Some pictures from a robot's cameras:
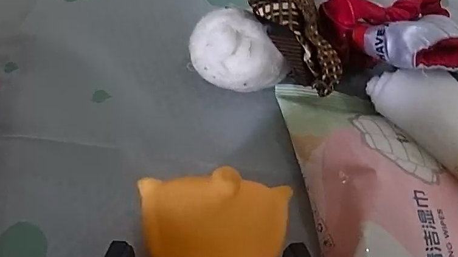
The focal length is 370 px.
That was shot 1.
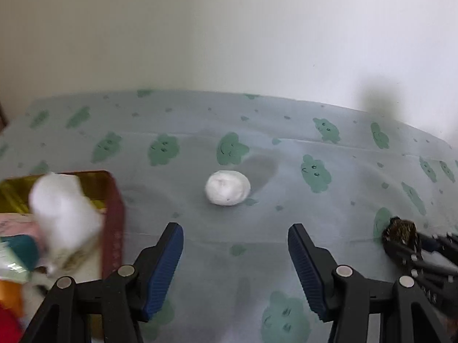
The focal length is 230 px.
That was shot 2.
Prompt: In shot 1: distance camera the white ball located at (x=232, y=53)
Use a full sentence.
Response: The scene depth at the white ball located at (x=232, y=53) is 15.7 centimetres.

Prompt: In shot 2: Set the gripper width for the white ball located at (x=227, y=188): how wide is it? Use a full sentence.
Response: The span of the white ball located at (x=227, y=188) from edge to edge is 4.9 centimetres.

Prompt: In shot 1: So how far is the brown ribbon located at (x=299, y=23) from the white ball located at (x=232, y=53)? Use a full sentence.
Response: The direct distance between the brown ribbon located at (x=299, y=23) and the white ball located at (x=232, y=53) works out to 3.2 centimetres.

